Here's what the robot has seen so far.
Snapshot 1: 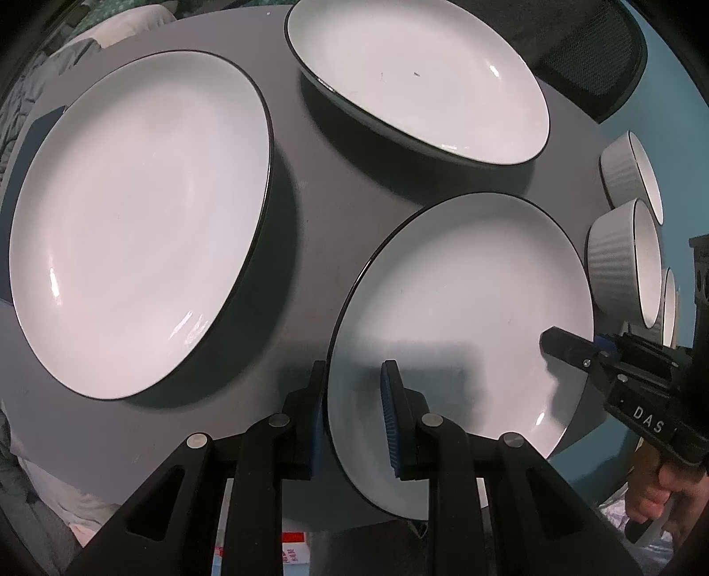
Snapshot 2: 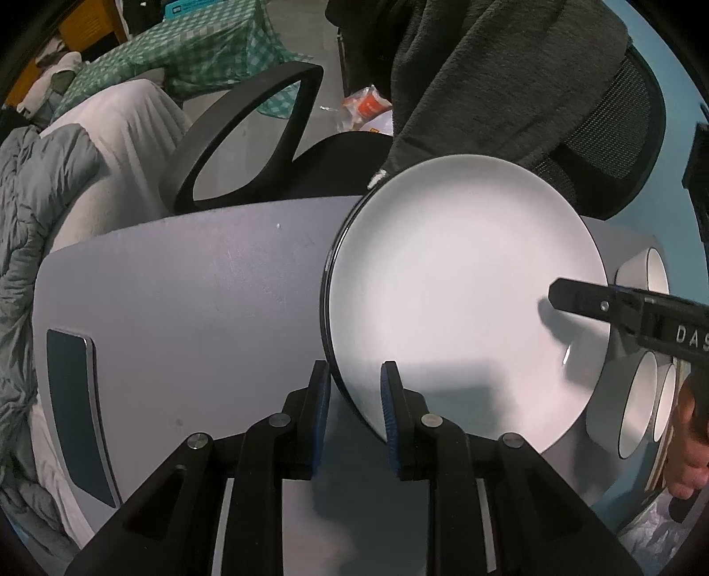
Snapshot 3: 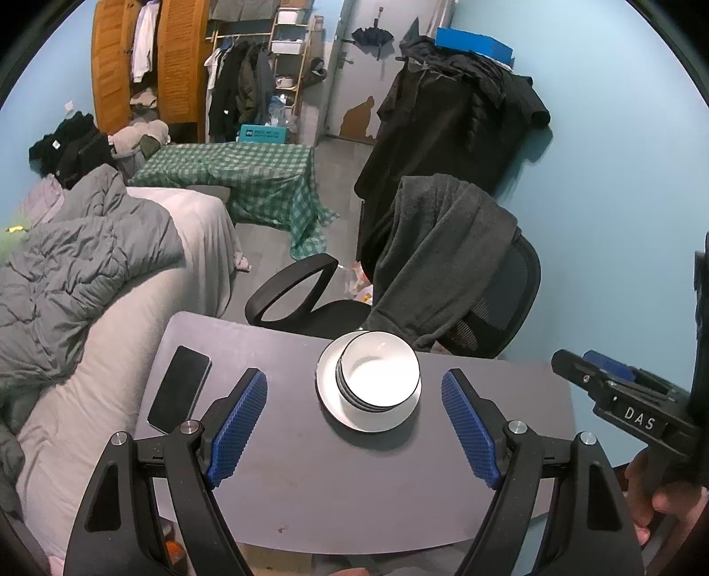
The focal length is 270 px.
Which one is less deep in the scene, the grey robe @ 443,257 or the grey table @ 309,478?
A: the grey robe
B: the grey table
B: the grey table

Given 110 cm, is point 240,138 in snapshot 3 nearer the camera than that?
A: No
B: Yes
A: No

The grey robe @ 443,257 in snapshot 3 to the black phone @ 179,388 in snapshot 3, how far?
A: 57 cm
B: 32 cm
A: 57 cm

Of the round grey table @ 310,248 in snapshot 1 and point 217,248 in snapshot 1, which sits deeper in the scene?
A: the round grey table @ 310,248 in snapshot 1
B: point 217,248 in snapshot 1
A: the round grey table @ 310,248 in snapshot 1

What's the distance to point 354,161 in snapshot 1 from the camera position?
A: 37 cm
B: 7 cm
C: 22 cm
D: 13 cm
D: 13 cm

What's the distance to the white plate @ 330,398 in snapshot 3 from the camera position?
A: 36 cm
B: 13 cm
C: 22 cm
A: 36 cm

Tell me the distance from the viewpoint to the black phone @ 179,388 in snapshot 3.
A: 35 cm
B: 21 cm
A: 35 cm

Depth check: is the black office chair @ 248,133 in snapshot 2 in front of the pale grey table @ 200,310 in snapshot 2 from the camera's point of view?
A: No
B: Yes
A: No

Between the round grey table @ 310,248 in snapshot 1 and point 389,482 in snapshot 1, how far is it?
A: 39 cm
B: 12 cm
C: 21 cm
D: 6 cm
B: 12 cm

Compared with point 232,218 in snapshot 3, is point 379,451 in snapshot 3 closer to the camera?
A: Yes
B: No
A: Yes

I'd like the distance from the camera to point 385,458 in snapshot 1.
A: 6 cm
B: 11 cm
B: 11 cm

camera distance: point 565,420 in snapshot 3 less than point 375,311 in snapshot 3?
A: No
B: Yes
B: Yes

